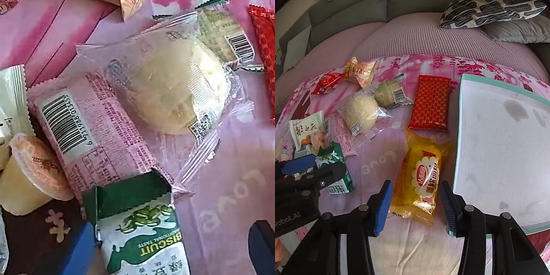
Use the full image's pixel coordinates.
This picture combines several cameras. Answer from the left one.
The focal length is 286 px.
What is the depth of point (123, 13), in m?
0.202
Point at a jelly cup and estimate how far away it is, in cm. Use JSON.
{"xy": [30, 176], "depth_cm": 13.2}
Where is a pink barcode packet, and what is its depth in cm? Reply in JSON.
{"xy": [96, 134], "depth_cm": 14.9}
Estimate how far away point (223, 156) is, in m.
0.189
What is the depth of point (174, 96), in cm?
15.3
